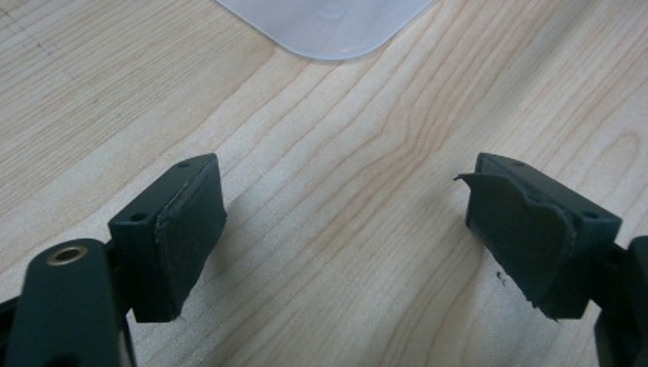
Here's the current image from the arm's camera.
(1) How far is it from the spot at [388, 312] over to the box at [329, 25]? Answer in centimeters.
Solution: 11.4 cm
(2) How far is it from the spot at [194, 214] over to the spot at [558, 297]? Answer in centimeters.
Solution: 8.4 cm
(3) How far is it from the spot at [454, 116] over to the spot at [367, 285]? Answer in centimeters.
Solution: 7.0 cm
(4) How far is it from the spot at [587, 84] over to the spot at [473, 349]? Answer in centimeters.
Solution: 11.2 cm
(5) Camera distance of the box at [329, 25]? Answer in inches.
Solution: 5.5 in
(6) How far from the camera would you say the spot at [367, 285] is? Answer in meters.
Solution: 0.102 m
